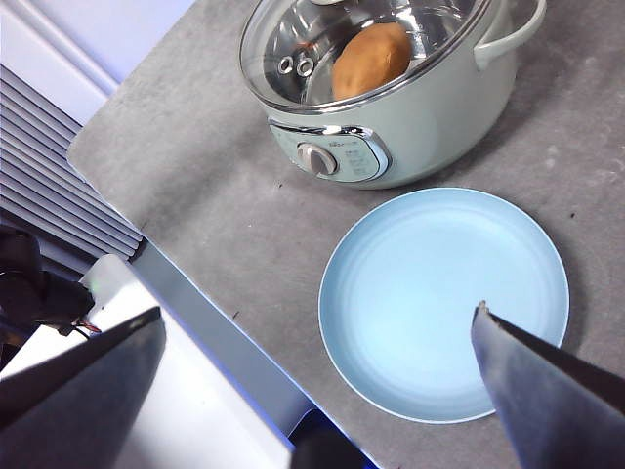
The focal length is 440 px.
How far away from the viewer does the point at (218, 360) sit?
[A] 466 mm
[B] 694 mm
A
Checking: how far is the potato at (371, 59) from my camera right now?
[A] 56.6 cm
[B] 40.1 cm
B
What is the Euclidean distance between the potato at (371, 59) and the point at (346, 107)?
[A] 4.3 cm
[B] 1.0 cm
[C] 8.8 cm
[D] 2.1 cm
C
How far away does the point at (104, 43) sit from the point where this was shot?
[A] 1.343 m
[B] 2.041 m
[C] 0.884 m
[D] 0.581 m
A
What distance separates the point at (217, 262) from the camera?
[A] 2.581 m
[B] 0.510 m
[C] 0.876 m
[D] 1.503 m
B
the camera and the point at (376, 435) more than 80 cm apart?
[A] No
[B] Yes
A
